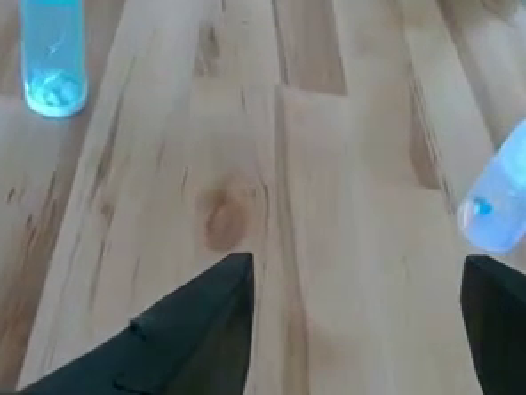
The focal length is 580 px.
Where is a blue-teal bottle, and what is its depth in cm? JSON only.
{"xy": [54, 73], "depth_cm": 24.8}
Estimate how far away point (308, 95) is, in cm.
32.2
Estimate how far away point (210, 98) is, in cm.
29.7
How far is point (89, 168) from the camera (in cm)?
24.7
